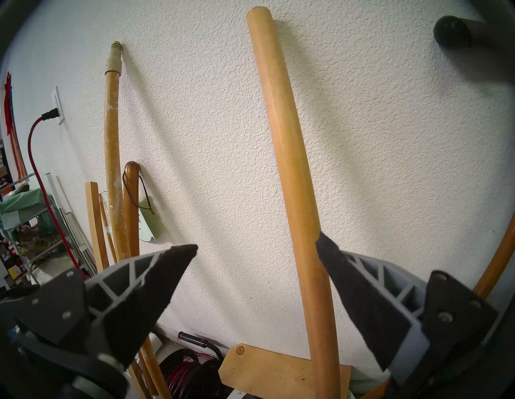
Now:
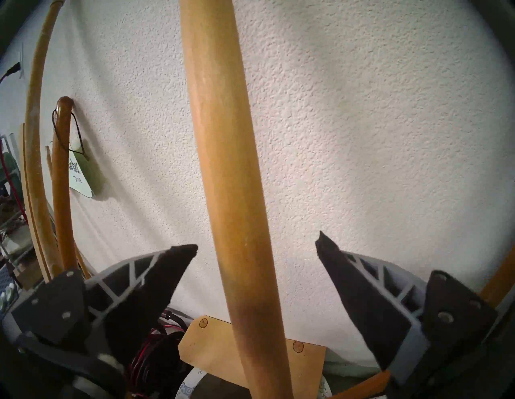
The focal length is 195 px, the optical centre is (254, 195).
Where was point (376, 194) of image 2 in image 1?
[388, 247]
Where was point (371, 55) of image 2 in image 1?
[383, 163]
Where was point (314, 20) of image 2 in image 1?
[345, 141]
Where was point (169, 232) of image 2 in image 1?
[221, 272]
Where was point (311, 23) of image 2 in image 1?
[343, 142]
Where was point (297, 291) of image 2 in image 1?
hidden
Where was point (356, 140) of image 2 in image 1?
[372, 214]
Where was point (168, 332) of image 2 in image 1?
[202, 361]
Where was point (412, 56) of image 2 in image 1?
[411, 161]
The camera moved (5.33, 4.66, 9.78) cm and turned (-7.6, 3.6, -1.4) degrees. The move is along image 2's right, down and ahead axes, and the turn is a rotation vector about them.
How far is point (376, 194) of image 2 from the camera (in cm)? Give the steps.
In image 1: (388, 247)
Lens distortion: too large to triangulate
Depth by eye ≈ 19.6 cm
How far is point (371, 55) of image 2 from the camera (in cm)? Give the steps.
In image 1: (383, 163)
Lens distortion: too large to triangulate
Depth by eye ≈ 13.8 cm
